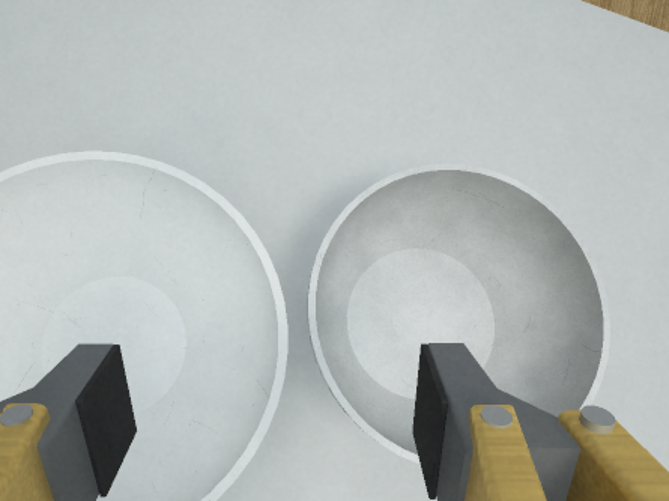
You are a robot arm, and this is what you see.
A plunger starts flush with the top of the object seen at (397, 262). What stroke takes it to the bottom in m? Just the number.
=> 0.050
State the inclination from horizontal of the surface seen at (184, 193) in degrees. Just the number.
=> 58
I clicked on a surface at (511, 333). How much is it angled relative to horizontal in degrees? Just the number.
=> 47
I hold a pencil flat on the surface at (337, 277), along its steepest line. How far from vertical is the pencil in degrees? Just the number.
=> 35
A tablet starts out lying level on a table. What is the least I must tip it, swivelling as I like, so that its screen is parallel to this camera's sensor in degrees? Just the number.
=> 16
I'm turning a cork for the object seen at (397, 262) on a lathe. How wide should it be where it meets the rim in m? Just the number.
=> 0.113
